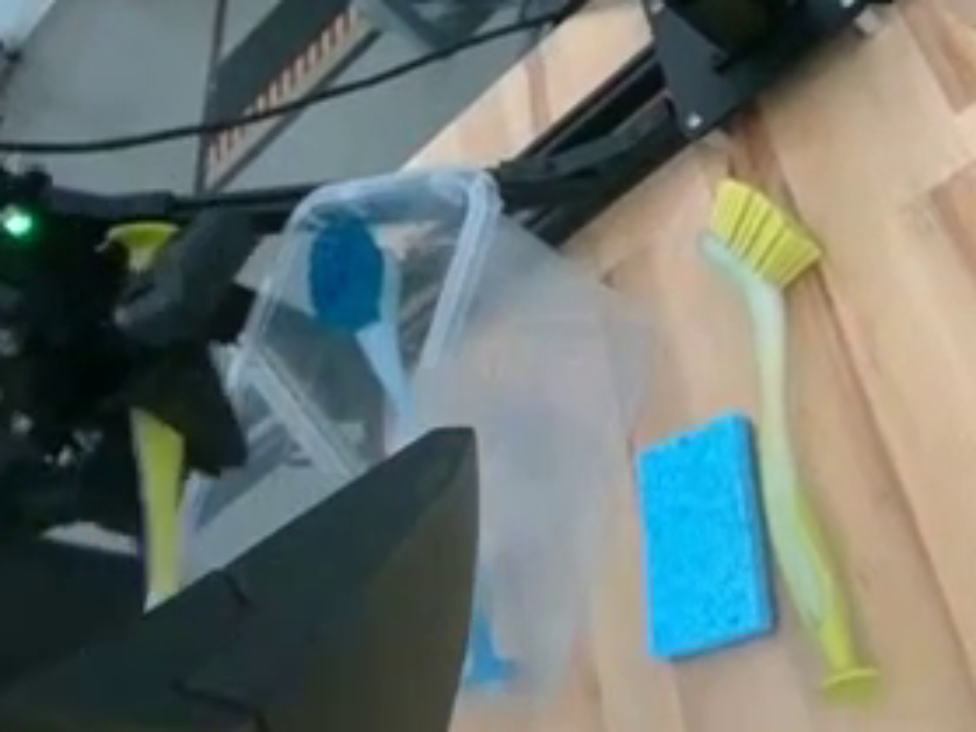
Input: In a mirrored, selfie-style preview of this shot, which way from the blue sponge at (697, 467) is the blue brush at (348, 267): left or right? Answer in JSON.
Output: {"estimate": "right"}
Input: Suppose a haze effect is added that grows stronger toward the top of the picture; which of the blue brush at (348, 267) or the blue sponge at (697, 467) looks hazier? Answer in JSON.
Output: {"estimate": "the blue brush"}
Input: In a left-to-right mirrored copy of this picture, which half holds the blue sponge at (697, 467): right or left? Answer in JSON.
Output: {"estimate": "left"}
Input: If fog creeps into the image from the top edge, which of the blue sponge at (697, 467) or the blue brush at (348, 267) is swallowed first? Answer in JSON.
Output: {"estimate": "the blue brush"}
